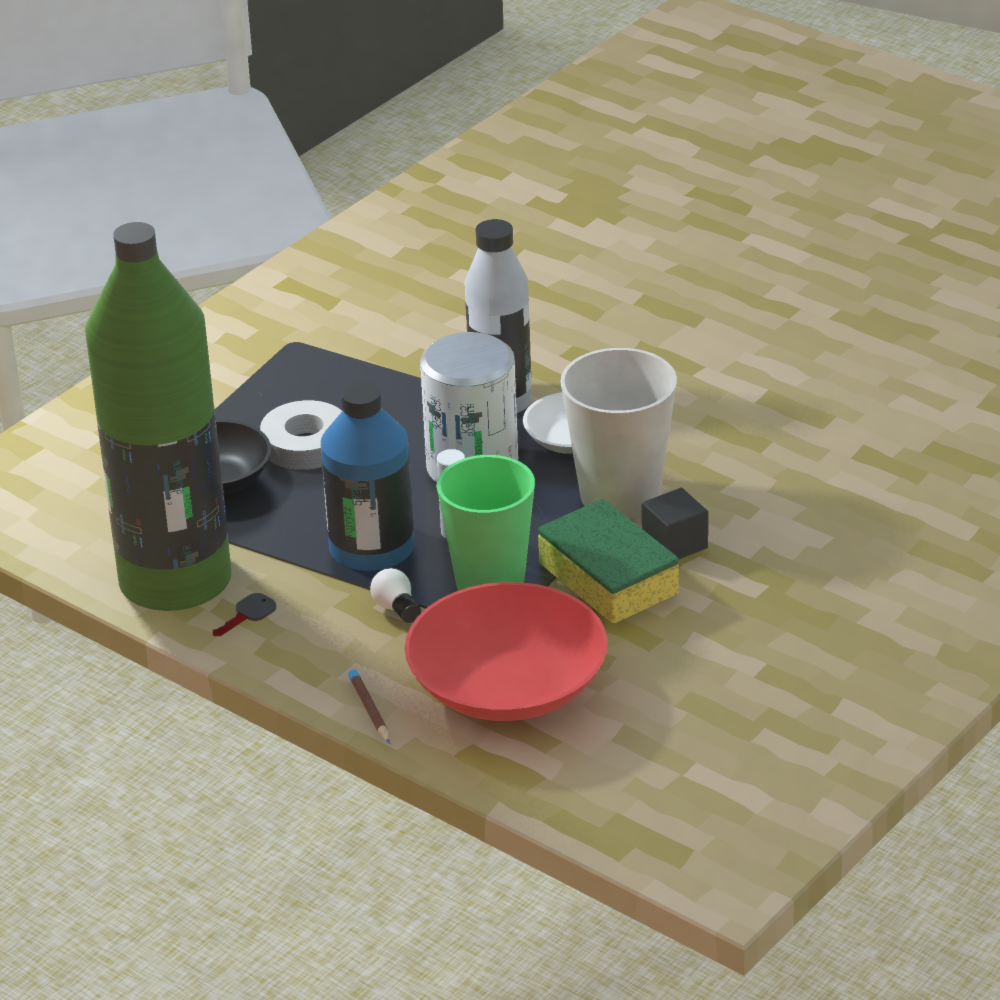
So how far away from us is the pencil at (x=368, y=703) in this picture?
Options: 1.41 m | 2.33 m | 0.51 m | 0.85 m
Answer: 2.33 m
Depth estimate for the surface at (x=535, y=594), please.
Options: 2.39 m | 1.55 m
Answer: 2.39 m
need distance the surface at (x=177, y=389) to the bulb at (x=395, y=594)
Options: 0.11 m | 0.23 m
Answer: 0.23 m
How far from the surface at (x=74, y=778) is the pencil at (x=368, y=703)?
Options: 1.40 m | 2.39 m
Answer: 1.40 m
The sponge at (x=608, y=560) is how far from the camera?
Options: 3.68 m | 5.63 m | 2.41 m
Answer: 2.41 m
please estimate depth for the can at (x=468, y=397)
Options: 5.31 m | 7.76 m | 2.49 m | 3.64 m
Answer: 2.49 m
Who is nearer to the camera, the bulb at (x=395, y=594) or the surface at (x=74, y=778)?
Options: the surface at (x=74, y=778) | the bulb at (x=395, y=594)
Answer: the bulb at (x=395, y=594)
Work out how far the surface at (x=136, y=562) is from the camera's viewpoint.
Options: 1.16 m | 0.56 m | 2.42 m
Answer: 2.42 m
